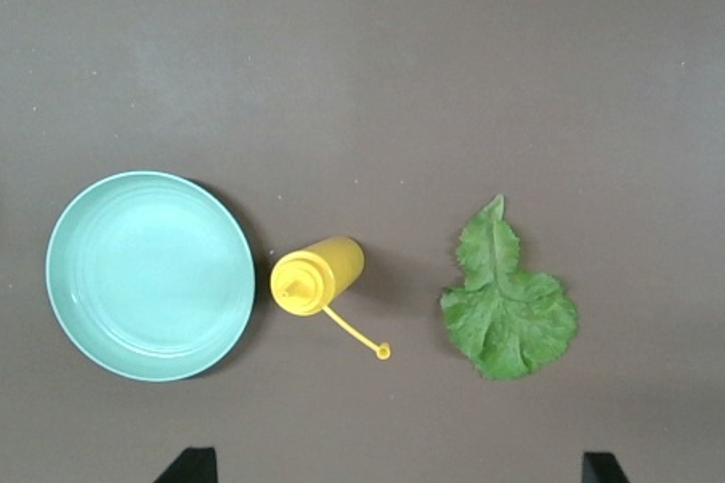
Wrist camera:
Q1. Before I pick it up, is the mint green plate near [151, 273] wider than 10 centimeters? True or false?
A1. True.

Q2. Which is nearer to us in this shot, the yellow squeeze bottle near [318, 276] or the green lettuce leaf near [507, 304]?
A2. Going with the yellow squeeze bottle.

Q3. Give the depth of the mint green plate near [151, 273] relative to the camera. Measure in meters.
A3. Looks like 0.593 meters.

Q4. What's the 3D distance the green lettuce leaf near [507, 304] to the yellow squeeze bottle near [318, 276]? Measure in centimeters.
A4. ~20.3 centimeters

